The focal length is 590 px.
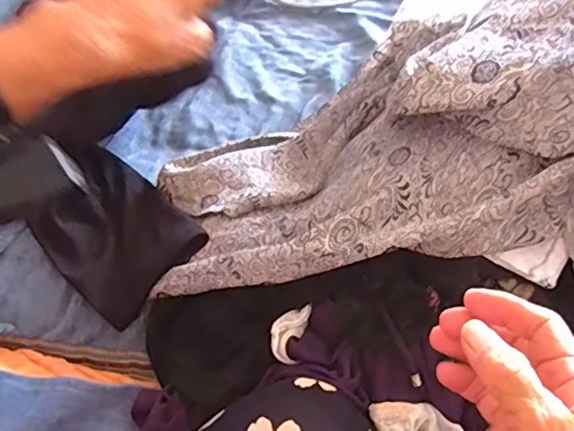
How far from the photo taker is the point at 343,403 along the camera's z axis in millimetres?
389

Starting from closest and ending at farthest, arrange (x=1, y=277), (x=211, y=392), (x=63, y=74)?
1. (x=63, y=74)
2. (x=211, y=392)
3. (x=1, y=277)

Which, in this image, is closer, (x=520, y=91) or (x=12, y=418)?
(x=520, y=91)

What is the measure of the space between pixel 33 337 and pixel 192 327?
0.520ft

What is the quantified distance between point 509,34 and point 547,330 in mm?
251

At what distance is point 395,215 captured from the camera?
0.42 metres

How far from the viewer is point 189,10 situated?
39.4 cm

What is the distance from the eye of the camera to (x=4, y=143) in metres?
0.35

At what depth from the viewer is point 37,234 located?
56.3 centimetres

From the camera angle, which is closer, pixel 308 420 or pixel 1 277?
pixel 308 420

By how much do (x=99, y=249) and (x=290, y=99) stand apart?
0.28m

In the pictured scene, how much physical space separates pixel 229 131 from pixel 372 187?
0.928ft

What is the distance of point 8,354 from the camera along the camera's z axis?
52.9 centimetres

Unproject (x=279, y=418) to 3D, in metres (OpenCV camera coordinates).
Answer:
(-0.004, 0.131, 0.368)

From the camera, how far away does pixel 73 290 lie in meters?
0.54

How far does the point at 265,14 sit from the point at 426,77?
0.45 metres

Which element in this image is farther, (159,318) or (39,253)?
(39,253)

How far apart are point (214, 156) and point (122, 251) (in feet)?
0.40

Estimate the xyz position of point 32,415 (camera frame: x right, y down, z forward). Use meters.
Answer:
(-0.186, 0.148, 0.439)

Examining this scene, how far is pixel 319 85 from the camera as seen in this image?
708mm

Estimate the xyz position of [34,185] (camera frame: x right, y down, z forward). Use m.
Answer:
(-0.136, -0.015, 0.340)

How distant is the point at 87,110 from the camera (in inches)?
23.30

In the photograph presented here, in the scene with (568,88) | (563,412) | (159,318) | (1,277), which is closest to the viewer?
(563,412)
